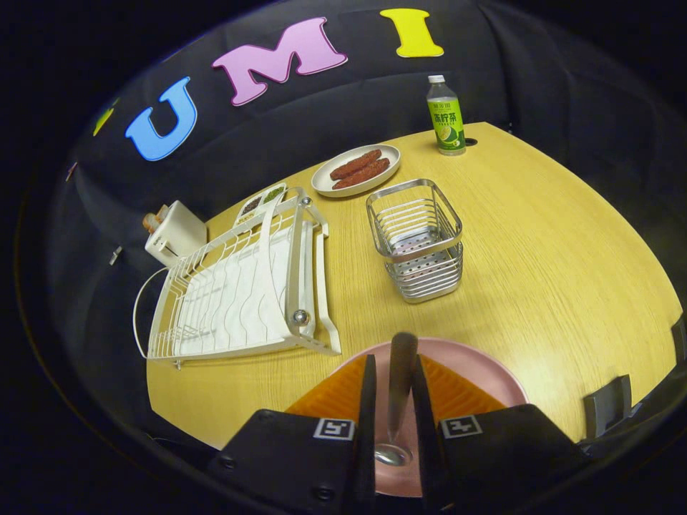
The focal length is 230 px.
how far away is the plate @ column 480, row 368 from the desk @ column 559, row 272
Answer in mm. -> 153 millimeters
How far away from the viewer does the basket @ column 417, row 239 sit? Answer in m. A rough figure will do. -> 0.27 meters
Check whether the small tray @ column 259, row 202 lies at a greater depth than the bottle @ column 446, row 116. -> yes
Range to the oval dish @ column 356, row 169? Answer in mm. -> 447 millimeters
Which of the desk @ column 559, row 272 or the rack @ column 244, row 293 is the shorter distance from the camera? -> the desk
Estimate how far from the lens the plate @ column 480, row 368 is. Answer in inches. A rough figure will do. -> 6 inches
